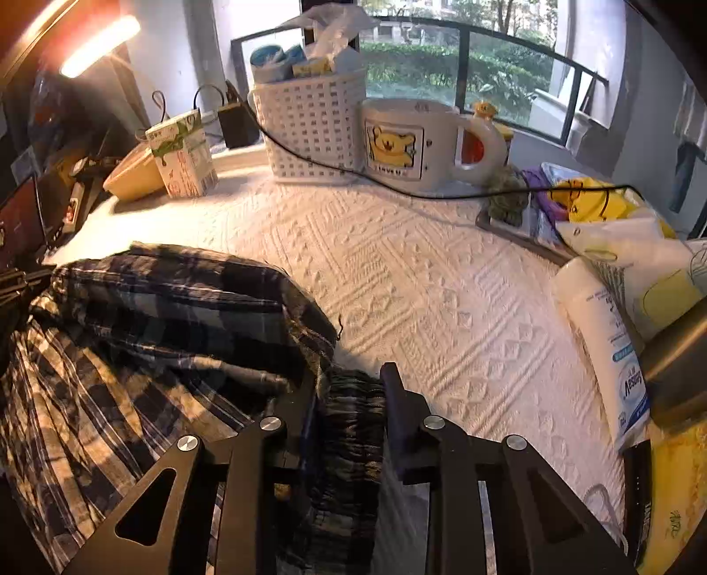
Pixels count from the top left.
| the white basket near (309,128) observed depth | 8 in |
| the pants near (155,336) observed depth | 5 in |
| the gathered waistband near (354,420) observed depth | 4 in |
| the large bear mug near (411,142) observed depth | 8 in |
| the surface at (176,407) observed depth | 4 in |
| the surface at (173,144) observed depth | 9 in |
